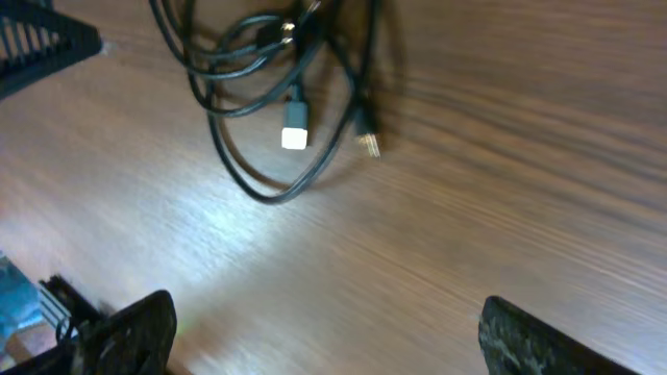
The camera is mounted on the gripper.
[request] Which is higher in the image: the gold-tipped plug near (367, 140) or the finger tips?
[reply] the gold-tipped plug near (367, 140)
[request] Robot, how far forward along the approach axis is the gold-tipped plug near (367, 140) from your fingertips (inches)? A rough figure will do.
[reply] ~4 in
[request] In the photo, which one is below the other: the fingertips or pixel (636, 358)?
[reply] pixel (636, 358)
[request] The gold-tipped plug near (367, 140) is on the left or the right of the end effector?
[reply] right
